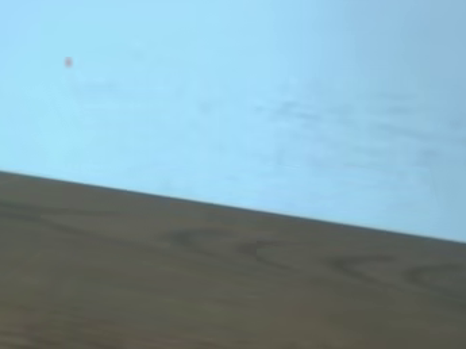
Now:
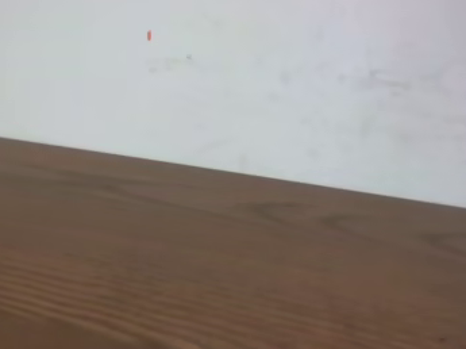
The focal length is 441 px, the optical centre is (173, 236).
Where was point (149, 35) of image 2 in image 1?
[68, 62]
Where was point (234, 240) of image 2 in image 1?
[154, 274]
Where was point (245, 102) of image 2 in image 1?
[167, 128]
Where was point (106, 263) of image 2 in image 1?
[24, 307]
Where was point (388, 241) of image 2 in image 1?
[299, 268]
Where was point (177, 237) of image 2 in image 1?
[98, 273]
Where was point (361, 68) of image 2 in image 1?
[275, 100]
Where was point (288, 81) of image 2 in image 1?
[207, 110]
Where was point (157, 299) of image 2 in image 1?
[74, 346]
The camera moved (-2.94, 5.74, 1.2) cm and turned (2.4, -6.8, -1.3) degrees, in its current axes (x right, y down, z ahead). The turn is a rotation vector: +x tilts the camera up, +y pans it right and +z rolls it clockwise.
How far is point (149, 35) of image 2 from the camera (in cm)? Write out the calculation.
In image 1: (68, 62)
Lens distortion: small
Corrected for the turn = (68, 62) rotated by (-2.4, 6.8, 1.3) degrees = (127, 85)
Parallax in y = 85 - 35 = 50 px
Pixels from centre = 85 - 236 = -151 px
Depth = (focal length * move down - pixels from centre * move ahead) / parallax = (441 * 5.74 - (-151) * 1.2) / 50 = (2531.34 - (-181.2)) / 50 = 2712.54 / 50 = 54.3 cm
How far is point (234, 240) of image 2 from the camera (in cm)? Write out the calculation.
In image 1: (154, 274)
Lens distortion: small
Corrected for the turn = (154, 274) rotated by (-2.4, 6.8, 1.3) degrees = (205, 293)
Parallax in y = 293 - 240 = 53 px
Pixels from centre = 293 - 236 = 57 px
Depth = (focal length * move down - pixels from centre * move ahead) / parallax = (441 * 5.74 - 57 * 1.2) / 53 = (2531.34 - 68.4) / 53 = 2462.94 / 53 = 46.5 cm
